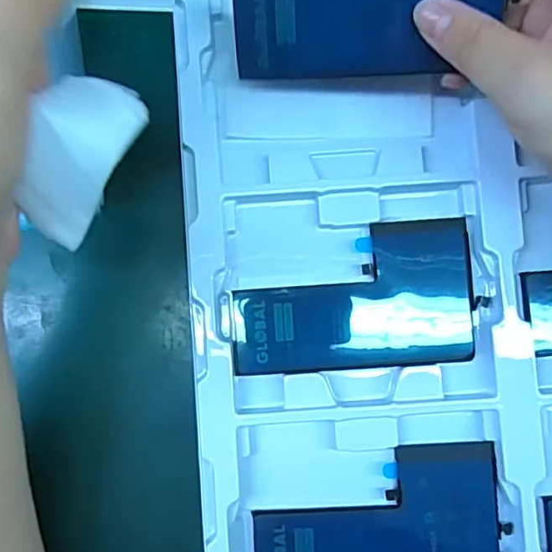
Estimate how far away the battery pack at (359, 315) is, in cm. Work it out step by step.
Endpoints: (234, 304), (472, 289)
True span ≈ 11.0 cm
Apparent span = √((472 − 234)² + (304 − 289)²) = 238 px
Focal length ≈ 590 px
Distance = focal length × true span ÷ apparent span = 590 × 11.0 ÷ 238 = 27.3 cm
